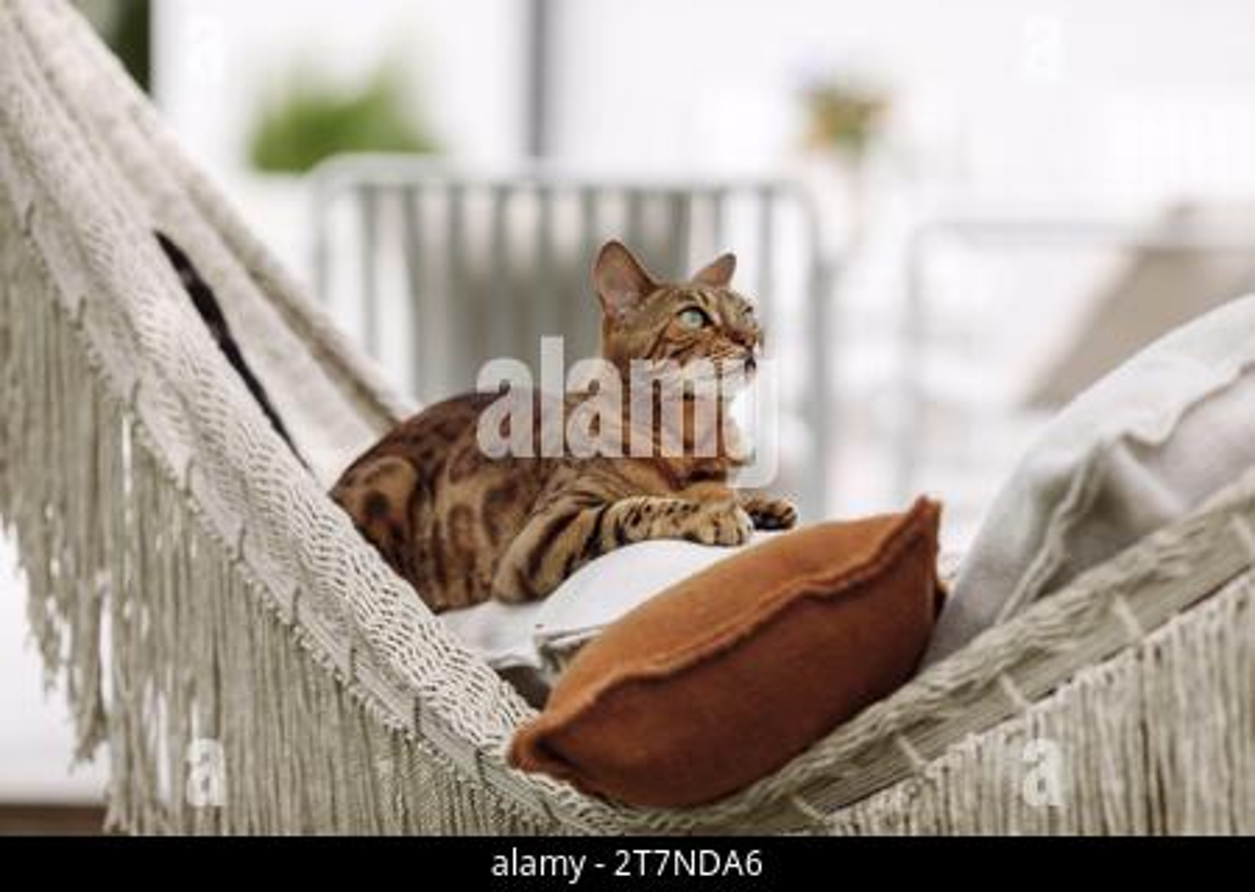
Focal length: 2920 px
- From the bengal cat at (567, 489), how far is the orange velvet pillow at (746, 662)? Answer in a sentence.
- The distance separating the bengal cat at (567, 489) and the orange velvet pillow at (746, 662) is roughly 1.0 feet.
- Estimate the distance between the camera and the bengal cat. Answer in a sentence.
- Seen from the camera, the bengal cat lies at a depth of 9.0 feet.
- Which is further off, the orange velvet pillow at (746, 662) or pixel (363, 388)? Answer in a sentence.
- Comparing how far the orange velvet pillow at (746, 662) and pixel (363, 388) are from the camera, the farther is pixel (363, 388).
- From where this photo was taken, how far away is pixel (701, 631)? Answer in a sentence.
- From the viewpoint of this photo, pixel (701, 631) is 8.3 feet away.
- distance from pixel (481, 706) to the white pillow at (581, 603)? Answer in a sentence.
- The Euclidean distance from pixel (481, 706) to the white pillow at (581, 603) measures 0.6 feet.
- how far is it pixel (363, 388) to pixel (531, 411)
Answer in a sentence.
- distance from pixel (363, 388) to pixel (531, 411) is roughly 3.3 feet
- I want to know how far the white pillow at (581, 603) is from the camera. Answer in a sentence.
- The white pillow at (581, 603) appears at a camera distance of 8.8 feet.
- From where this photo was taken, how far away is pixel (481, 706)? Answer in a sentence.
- From where the picture was taken, pixel (481, 706) is about 9.1 feet away.
